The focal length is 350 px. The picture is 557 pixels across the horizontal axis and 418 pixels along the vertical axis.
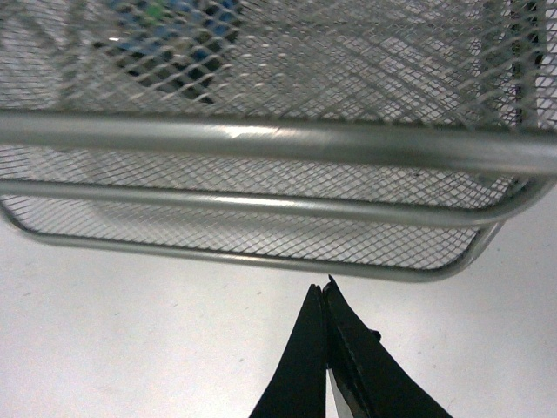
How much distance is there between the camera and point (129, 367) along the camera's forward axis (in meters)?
0.215

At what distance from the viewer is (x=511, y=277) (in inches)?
7.46

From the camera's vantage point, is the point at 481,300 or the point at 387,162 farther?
the point at 481,300

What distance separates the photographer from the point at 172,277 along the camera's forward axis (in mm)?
220

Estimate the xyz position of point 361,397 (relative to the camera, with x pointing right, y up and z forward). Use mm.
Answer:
(16, -35, 65)

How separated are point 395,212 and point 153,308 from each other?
0.565ft

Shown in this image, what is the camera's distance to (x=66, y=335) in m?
0.227

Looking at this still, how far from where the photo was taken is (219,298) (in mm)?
212

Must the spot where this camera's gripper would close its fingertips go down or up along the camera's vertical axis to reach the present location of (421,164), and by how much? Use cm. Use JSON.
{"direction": "up", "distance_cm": 3.5}

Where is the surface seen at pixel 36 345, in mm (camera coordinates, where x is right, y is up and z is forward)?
(-162, -88, 230)

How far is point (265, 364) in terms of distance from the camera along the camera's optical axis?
0.201 meters

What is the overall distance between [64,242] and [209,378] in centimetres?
11.5

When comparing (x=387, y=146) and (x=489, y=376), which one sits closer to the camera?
(x=387, y=146)

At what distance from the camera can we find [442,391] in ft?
0.603

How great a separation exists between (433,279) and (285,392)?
0.114 metres

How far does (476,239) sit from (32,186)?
184 millimetres

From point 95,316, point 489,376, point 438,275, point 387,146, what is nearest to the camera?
point 387,146

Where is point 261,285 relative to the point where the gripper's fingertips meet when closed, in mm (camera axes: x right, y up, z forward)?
(-18, -21, 109)

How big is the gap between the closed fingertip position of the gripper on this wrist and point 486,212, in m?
0.061

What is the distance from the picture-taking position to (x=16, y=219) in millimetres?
196

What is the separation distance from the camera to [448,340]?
18.8 centimetres

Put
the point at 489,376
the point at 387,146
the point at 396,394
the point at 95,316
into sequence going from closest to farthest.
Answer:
the point at 396,394
the point at 387,146
the point at 489,376
the point at 95,316

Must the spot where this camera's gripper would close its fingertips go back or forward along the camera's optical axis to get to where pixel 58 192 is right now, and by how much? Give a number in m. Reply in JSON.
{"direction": "forward", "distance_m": 0.033}

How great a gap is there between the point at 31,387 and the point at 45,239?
0.351ft

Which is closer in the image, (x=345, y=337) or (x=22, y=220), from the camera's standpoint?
(x=345, y=337)

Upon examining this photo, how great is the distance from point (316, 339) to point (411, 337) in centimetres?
13.8

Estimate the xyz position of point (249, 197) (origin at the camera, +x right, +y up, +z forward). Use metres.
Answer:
(-0.010, 0.005, 0.116)
